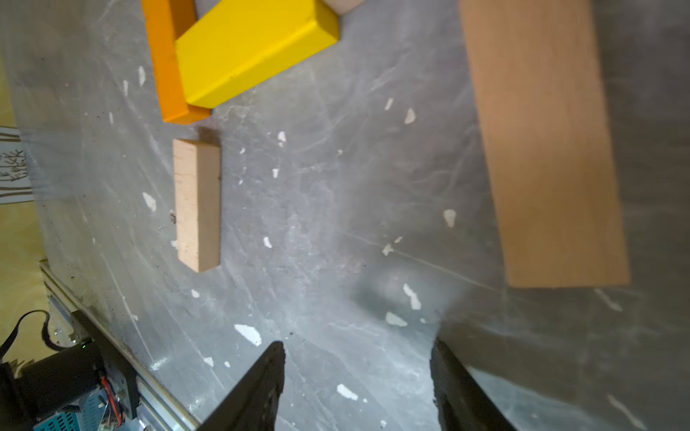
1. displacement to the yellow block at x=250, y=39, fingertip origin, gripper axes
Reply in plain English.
Go 0.045 m left, 0.105 m up and 0.061 m forward.
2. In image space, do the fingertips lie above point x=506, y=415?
Yes.
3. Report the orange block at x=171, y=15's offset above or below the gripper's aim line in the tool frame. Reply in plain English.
Moving 0.120 m up aligns it.
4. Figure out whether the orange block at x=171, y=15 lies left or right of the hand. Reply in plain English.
Going by the photo, left.
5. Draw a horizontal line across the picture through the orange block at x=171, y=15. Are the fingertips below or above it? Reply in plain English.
The fingertips appear below the orange block at x=171, y=15 in the picture.
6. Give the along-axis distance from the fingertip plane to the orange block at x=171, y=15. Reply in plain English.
Approx. 0.096 m.
